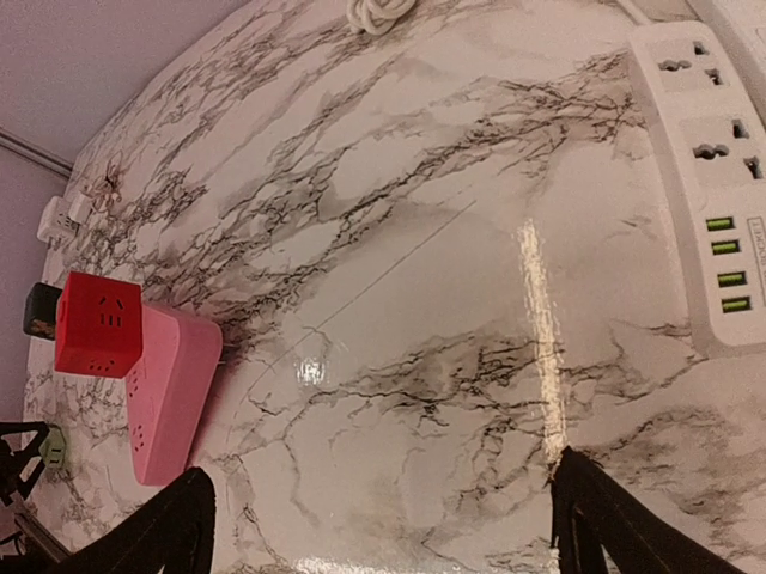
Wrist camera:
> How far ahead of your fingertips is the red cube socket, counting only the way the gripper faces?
0.138 m
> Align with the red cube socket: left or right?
left
